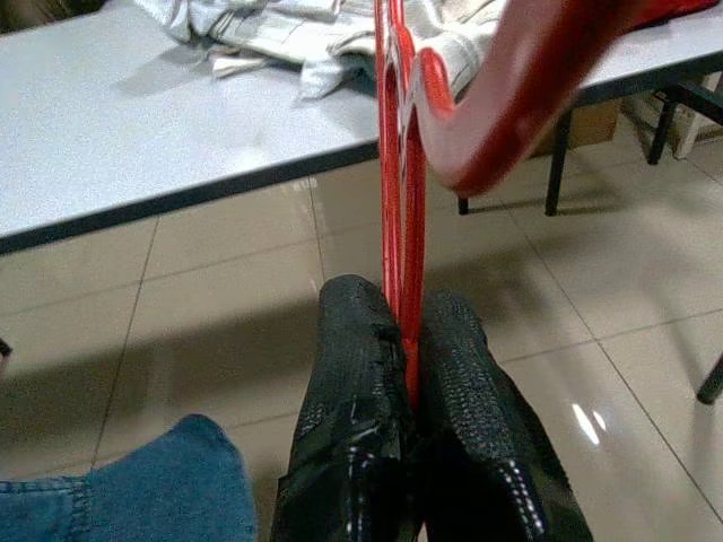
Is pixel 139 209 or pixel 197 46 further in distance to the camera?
pixel 197 46

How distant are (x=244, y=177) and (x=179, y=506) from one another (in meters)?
0.233

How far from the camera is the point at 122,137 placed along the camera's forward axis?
372 mm

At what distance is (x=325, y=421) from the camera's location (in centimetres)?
5.8

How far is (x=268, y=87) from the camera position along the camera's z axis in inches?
15.04

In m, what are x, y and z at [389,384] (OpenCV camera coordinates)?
(0.003, 0.016, 0.061)

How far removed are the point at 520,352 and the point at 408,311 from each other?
0.923 meters

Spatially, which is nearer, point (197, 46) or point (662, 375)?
point (197, 46)

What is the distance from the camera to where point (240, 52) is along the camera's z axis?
1.411ft

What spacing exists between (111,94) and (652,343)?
0.971 metres

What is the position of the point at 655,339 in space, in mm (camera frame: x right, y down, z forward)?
(568, 140, 889)

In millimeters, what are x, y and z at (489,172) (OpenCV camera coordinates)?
(15, -12, 56)

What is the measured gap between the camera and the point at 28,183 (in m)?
0.343

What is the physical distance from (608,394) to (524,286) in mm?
284

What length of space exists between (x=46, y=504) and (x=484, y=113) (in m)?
0.339

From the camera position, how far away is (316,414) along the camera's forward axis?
6.0 centimetres

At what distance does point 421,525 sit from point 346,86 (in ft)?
1.098

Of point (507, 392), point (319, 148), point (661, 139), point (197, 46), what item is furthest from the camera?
point (661, 139)

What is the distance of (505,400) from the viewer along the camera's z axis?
61 mm

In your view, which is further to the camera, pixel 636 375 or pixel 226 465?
pixel 636 375

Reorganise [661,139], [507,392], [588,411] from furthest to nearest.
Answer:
[661,139] > [588,411] > [507,392]

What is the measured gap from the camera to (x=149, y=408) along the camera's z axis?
1.004 metres

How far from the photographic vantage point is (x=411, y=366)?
7.2cm
